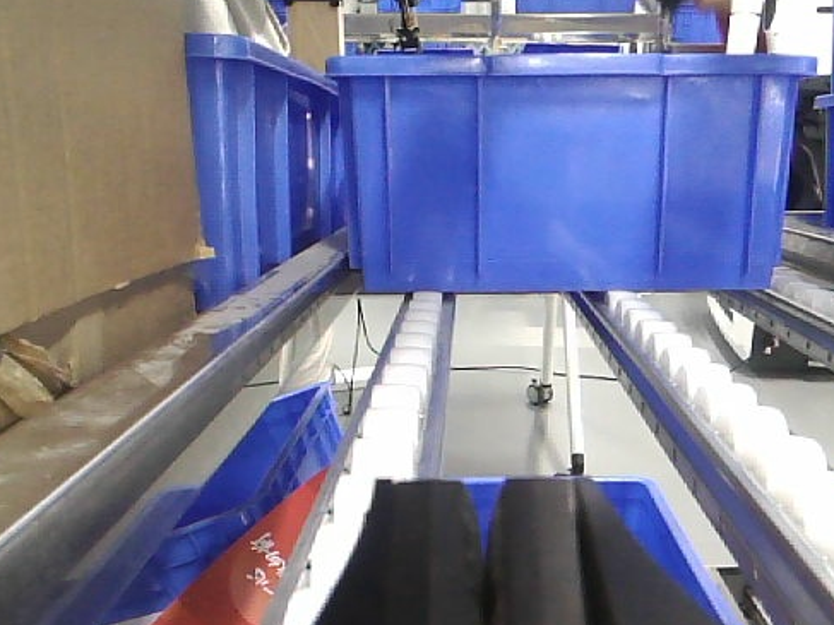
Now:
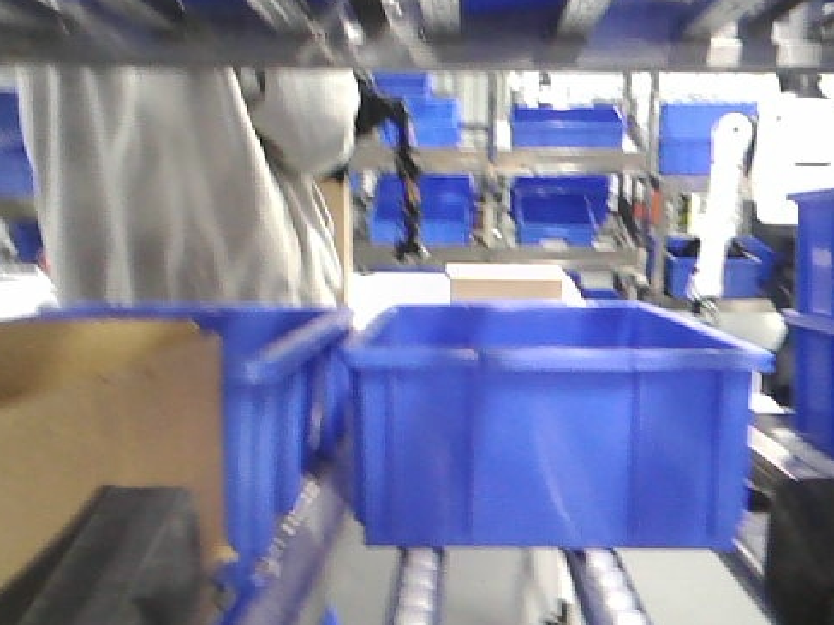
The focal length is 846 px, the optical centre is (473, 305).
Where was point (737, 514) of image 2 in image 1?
[760, 241]
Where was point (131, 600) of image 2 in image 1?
on the gripper
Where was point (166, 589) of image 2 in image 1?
on the gripper
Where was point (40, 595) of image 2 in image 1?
on the gripper
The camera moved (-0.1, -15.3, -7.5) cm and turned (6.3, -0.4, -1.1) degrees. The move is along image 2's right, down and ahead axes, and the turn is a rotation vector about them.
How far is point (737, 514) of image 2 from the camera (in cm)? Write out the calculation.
Same point in image 1: (760, 241)
Lens distortion: small
Corrected for the turn = (760, 241) rotated by (-6.3, 0.4, 1.1) degrees = (766, 340)
Parallax in y = 340 − 514 = -174 px
Pixels from centre = 340 − 305 = 35 px
Depth = (focal length × move down − pixels from centre × move ahead) ÷ parallax = (846 × (-15.3) − 35 × (-7.5)) ÷ (-174) = (-12943.8 − (-262.5)) ÷ (-174) = -12681.3 ÷ (-174) = 72.9 cm
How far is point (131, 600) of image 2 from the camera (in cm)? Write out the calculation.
Same point in image 1: it moves with the camera, so can't triangulate
Depth by eye ≈ 9.9 cm
